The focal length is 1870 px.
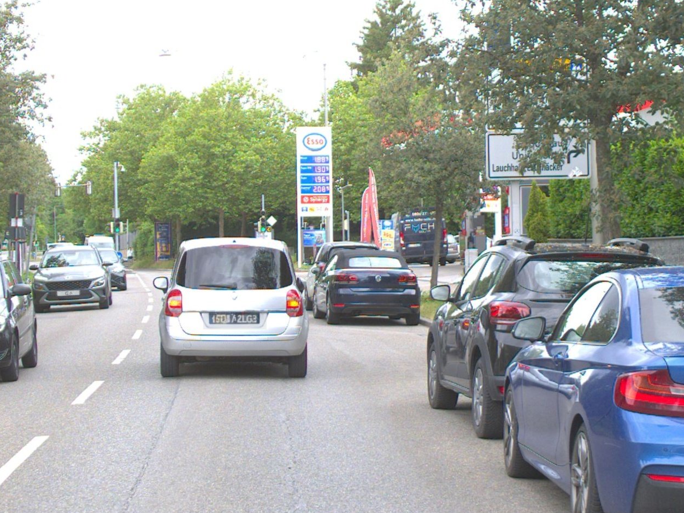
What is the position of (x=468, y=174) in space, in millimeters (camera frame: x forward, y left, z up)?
(41620, -2804, 1801)

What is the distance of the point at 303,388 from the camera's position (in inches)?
767

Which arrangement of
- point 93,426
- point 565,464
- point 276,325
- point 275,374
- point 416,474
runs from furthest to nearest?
1. point 275,374
2. point 276,325
3. point 93,426
4. point 416,474
5. point 565,464

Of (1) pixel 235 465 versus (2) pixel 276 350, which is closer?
(1) pixel 235 465

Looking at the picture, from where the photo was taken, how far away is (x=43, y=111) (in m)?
45.9

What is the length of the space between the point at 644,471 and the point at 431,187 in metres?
33.3

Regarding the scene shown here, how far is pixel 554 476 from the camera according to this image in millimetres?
11310

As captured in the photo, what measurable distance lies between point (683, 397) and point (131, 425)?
7457mm

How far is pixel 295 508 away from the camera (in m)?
10.8

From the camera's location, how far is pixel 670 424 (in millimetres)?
8778

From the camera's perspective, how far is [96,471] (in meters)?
12.4

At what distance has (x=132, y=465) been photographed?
12.7m

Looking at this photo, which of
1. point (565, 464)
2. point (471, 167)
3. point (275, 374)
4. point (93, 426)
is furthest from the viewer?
point (471, 167)

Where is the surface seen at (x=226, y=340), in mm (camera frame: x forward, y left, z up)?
(19812, 1219, -885)

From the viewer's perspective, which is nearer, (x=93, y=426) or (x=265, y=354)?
(x=93, y=426)

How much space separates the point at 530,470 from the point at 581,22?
11.8 metres

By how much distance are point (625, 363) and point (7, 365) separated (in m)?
13.2

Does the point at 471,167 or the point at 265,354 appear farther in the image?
the point at 471,167

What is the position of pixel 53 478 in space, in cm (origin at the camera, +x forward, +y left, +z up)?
(1215, 188, -144)

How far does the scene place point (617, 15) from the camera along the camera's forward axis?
22.4m

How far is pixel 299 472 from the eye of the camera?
12.4 meters

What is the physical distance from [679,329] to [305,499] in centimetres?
295

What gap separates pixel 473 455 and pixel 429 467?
92 centimetres
